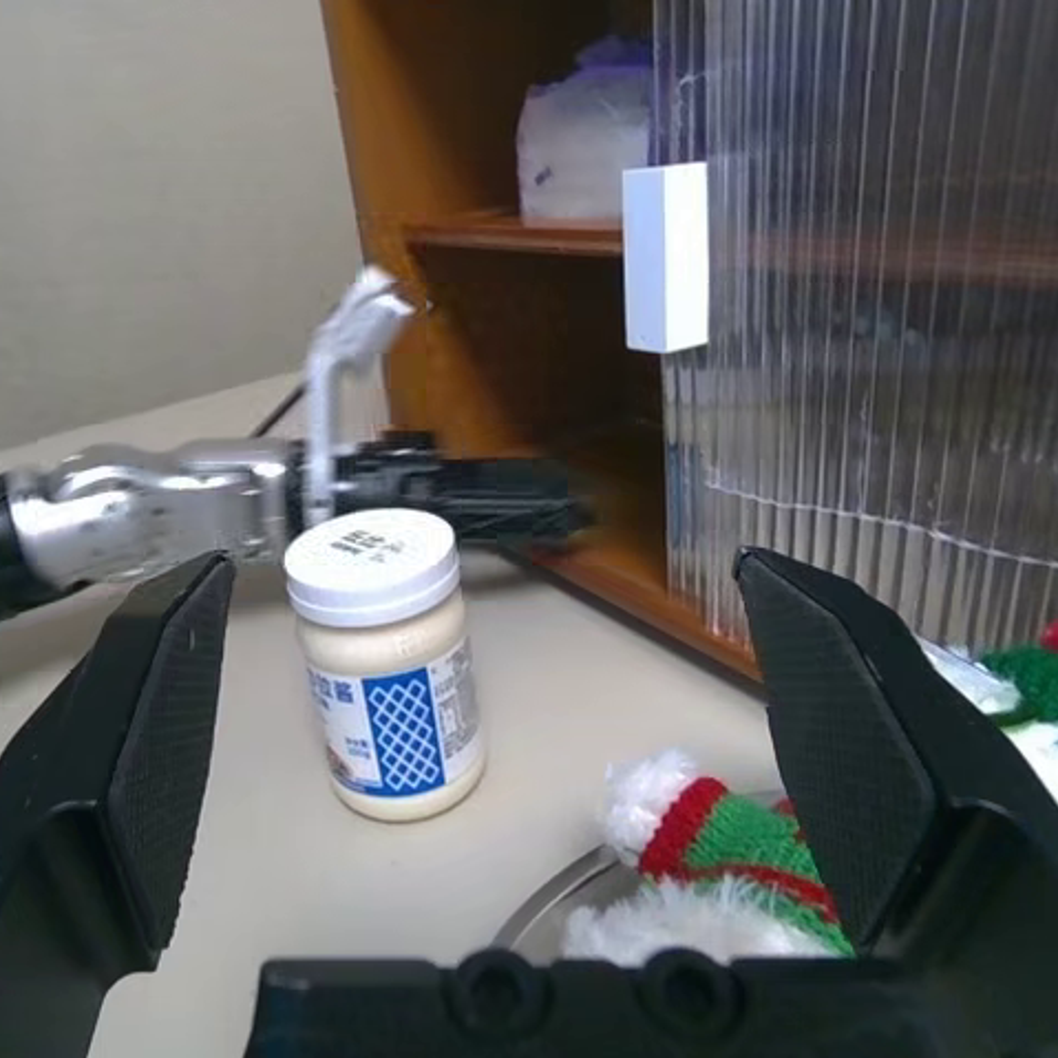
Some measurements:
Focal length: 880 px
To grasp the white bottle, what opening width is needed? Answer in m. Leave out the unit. 0.053
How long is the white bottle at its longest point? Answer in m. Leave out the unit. 0.105
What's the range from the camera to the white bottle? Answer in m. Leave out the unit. 0.271
